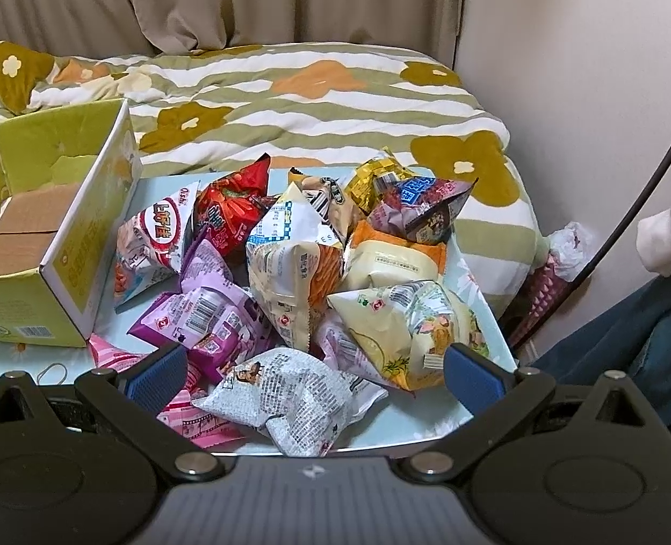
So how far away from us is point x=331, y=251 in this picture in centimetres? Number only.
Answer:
30.4
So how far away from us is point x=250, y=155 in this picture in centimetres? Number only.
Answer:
85.5
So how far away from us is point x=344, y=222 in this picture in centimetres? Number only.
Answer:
42.8
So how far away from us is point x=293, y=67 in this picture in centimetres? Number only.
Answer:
111.5
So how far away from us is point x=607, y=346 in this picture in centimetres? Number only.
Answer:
39.2
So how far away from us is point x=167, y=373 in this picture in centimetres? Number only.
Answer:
10.9
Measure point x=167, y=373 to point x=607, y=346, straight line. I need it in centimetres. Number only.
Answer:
47.2
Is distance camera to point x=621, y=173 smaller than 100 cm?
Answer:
yes
